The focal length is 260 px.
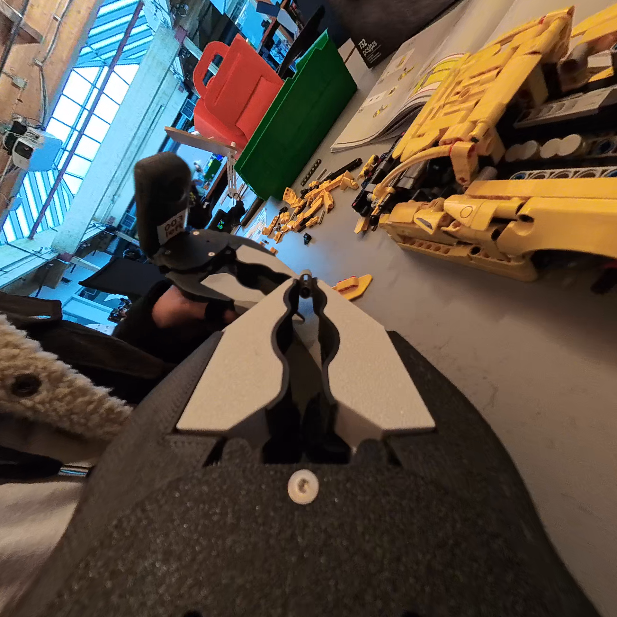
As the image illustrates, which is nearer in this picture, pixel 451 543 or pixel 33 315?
pixel 451 543

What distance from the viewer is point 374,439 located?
2.50 inches

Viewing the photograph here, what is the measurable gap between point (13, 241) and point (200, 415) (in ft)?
24.725

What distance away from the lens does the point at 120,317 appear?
3.684 metres

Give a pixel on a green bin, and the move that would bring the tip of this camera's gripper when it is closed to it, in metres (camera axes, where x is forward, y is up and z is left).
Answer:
(300, 110), offset (0.338, 0.360, 0.014)

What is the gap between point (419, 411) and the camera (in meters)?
0.068

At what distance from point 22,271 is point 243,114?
21.028ft

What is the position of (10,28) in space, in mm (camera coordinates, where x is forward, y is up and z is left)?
(3133, 3393, 3603)

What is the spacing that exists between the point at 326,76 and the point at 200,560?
643 millimetres

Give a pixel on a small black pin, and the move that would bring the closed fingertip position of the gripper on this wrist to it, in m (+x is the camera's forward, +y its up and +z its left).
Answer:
(305, 283), offset (-0.012, -0.001, 0.001)

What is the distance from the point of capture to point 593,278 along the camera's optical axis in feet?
0.379

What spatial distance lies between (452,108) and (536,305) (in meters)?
0.110

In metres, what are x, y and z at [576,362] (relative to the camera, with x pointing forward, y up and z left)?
(0.108, -0.023, -0.111)

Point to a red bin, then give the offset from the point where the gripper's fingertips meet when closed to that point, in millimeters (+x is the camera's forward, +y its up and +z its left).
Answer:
(233,90), offset (733, 730, 255)

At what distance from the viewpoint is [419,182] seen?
182mm

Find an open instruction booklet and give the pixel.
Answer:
[394, 100]

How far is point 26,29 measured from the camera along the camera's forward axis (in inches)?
120.86

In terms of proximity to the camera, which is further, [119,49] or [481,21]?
[119,49]

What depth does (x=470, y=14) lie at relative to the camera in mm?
243

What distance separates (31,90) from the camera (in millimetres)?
3538

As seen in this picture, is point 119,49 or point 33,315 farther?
point 119,49
